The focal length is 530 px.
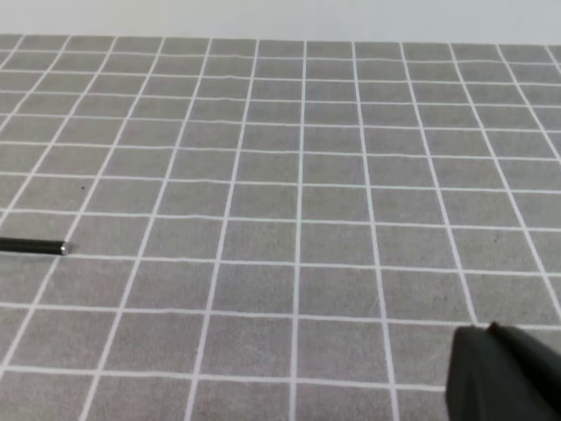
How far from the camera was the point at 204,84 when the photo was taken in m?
0.504

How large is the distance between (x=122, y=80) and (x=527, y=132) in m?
0.363

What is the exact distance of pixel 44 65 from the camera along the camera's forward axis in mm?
528

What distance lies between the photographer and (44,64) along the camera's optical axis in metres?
0.528

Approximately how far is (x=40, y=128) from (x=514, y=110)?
0.404 meters

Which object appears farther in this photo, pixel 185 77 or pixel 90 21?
pixel 90 21

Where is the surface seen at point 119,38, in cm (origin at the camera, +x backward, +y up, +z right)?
(-57.5, 20.1, -16.2)

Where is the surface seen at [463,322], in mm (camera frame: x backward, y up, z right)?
(-296, -53, 106)

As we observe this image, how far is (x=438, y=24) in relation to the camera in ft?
1.819

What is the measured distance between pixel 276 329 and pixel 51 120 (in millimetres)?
288

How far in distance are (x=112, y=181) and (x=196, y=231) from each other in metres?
0.087

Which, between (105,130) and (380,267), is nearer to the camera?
(380,267)

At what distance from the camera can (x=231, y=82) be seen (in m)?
0.507

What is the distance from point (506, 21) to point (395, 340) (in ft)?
1.360

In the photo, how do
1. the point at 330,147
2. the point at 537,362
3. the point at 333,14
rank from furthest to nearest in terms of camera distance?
1. the point at 333,14
2. the point at 330,147
3. the point at 537,362

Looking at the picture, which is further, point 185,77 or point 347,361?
point 185,77

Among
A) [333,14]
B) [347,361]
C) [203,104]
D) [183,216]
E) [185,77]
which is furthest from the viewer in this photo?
[333,14]

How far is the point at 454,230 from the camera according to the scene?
352 mm

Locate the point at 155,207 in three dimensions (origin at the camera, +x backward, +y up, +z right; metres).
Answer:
(-0.370, 0.013, -0.080)

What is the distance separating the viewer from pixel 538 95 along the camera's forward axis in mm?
488

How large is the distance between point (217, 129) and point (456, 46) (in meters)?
0.282

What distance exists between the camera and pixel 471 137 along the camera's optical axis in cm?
43.6

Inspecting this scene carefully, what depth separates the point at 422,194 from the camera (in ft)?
1.249
